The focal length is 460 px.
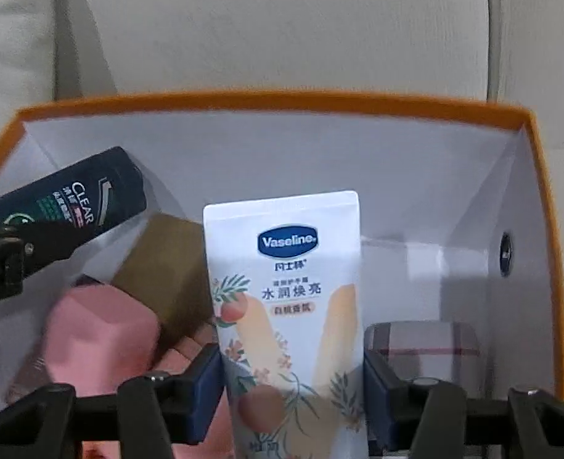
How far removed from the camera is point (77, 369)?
0.571ft

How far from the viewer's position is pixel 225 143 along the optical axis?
22.7 centimetres

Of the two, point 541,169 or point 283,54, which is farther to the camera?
point 283,54

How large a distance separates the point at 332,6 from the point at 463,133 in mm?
166

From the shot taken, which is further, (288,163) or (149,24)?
(149,24)

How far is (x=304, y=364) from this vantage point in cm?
12.4

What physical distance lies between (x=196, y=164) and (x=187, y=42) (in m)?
0.14

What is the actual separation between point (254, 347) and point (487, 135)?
0.438 ft

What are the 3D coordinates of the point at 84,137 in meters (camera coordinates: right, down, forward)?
(-0.115, -0.054, 0.245)

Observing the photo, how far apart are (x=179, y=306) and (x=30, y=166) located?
0.483 ft

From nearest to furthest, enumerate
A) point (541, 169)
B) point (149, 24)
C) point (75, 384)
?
point (541, 169) < point (75, 384) < point (149, 24)

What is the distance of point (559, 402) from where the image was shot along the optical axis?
0.07 meters

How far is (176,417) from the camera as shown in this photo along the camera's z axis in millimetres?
90

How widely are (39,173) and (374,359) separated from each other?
251mm

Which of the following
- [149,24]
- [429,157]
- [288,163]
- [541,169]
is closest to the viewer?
[541,169]

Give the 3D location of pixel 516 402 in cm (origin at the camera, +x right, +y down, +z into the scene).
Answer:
(4.6, 3.4, 7.7)

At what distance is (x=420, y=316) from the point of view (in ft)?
0.80

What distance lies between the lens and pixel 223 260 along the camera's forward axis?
137 millimetres

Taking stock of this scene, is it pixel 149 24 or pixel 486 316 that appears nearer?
pixel 486 316

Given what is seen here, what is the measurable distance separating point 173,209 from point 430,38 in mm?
216

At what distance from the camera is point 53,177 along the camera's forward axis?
0.20 metres

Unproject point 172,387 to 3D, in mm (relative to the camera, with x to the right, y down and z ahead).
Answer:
(-25, 36, 98)

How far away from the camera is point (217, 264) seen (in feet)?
0.45
